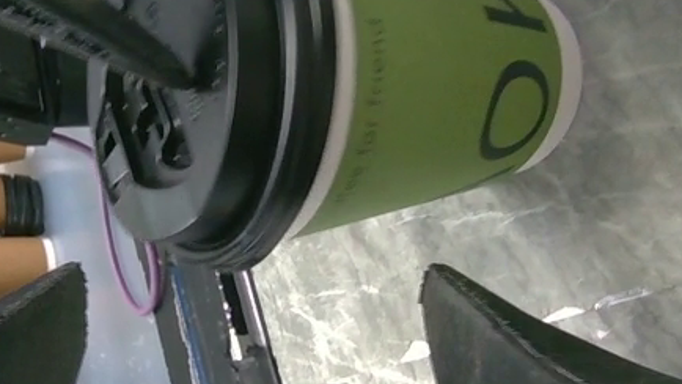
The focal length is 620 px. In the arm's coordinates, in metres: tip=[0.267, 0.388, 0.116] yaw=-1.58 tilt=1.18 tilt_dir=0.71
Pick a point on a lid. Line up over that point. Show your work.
Lid: at (208, 164)
Going straight down, the gripper lands at: (524, 238)
Offset right in the image ≈ 0.019 m (as if seen from straight overhead; perspective puts the point's pixel left of the landing spot)
Offset up in the image ≈ 0.028 m
Image right, in the arm's axes = (cos(yaw), sin(yaw)) = (cos(-1.58), sin(-1.58)) = (-0.009, -1.000)
Image up, in the arm's axes = (-sin(yaw), cos(yaw)) = (1.000, -0.009)
Move = offset right · image right + offset up · image up = 0.019 · (-0.009, -1.000) + 0.028 · (1.000, -0.009) = (0.028, -0.019) m
Target = tip + move = (0.267, 0.388) + (0.028, -0.019) = (0.295, 0.369) m
Length of the move = √(0.028² + (-0.019)²) = 0.034 m
Lined up before moving (within 0.02 m)? 0.034 ≥ 0.02, so no
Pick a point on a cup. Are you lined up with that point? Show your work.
Cup: at (379, 76)
Going straight down, the gripper lands at: (524, 238)
Offset right in the image ≈ 0.031 m (as if seen from straight overhead; perspective puts the point's pixel left of the landing spot)
Offset up in the image ≈ 0.046 m
Image right, in the arm's axes = (cos(yaw), sin(yaw)) = (cos(-1.58), sin(-1.58)) = (-0.009, -1.000)
Image up, in the arm's axes = (-sin(yaw), cos(yaw)) = (1.000, -0.009)
Move = offset right · image right + offset up · image up = 0.031 · (-0.009, -1.000) + 0.046 · (1.000, -0.009) = (0.046, -0.031) m
Target = tip + move = (0.267, 0.388) + (0.046, -0.031) = (0.313, 0.357) m
Length of the move = √(0.046² + (-0.031)²) = 0.055 m
Lined up (within 0.02 m)? 0.055 ≥ 0.02, so no
